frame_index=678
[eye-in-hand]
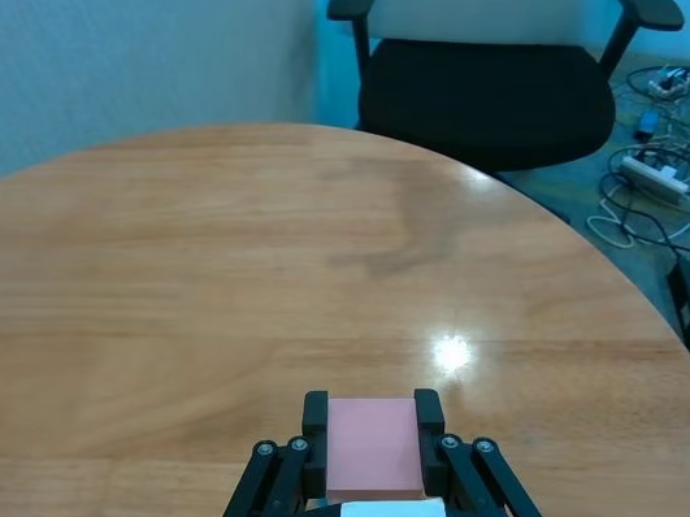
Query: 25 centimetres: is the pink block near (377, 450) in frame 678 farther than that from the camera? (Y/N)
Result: N.
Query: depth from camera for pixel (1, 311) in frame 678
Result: Around 32.7 centimetres.
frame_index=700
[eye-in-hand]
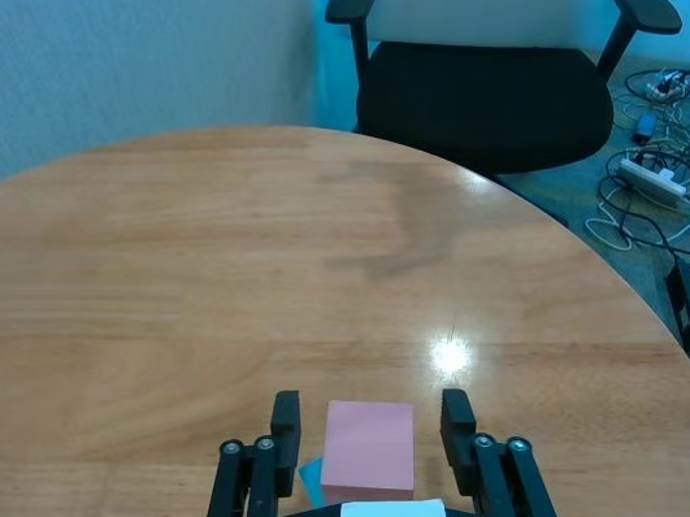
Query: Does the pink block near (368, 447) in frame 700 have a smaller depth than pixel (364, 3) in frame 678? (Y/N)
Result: Y.
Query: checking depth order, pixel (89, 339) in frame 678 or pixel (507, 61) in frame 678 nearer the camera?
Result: Pixel (89, 339) in frame 678.
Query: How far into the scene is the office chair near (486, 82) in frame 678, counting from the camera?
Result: Around 114.5 centimetres.
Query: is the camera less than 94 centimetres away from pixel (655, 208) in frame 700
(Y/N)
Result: N.
